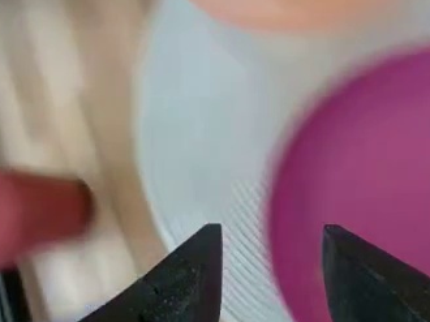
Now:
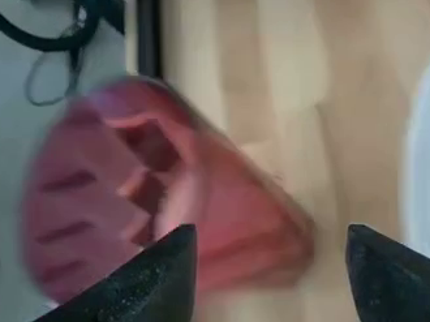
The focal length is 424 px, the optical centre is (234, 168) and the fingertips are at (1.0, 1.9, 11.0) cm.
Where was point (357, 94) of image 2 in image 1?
[103, 82]
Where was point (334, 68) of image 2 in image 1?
[85, 61]
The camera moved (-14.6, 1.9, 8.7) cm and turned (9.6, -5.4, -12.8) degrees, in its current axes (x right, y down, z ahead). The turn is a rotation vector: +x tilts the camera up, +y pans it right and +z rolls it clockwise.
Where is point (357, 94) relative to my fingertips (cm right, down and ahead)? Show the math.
Same point in image 1: (103, 82)
Lens distortion: small
With the camera's turn undone = (103, 82) rotated by (-9.6, 5.4, 12.8) degrees = (161, 134)
Shift in x = 161 − 357 = -196 px
Pixels from centre = 161 − 234 = -73 px
Depth = (focal length × move right − pixels from centre × move ahead) / shift = (424 × (-14.6) − (-73) × 8.7) / (-196) = (-6190.4 − (-635.1)) / (-196) = -5555.3 / (-196) = 28.3 cm
Right of the camera = (x − centre x) × depth / focal length = (357 − 234) × 28.3 / 424 = 8.2 cm
Down from the camera = (y − centre y) × depth / focal length = (94 − 168) × 28.3 / 424 = -4.9 cm
From the fingertips = (right, down, depth) − fingertips = (8.2, -4.9, 28.3) − (1.0, 1.9, 11.0) = (7.2, -6.8, 17.3) cm
Is that point where the fingertips would close? no
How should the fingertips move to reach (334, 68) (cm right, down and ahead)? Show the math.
Same point in image 1: (85, 61)
Lens distortion: small
With the camera's turn undone = (85, 61) rotated by (-9.6, 5.4, 12.8) degrees = (150, 111)
Shift in x = 150 − 334 = -184 px
Pixels from centre = 150 − 234 = -84 px
Depth = (focal length × move right − pixels from centre × move ahead) / shift = (424 × (-14.6) − (-84) × 8.7) / (-184) = (-6190.4 − (-730.8)) / (-184) = -5459.6 / (-184) = 29.7 cm
Right of the camera = (x − centre x) × depth / focal length = (334 − 234) × 29.7 / 424 = 7.0 cm
Down from the camera = (y − centre y) × depth / focal length = (68 − 168) × 29.7 / 424 = -7.0 cm
From the fingertips = (right, down, depth) − fingertips = (7.0, -7.0, 29.7) − (1.0, 1.9, 11.0) = (6.0, -8.9, 18.7) cm
Is that point where the fingertips would close? no
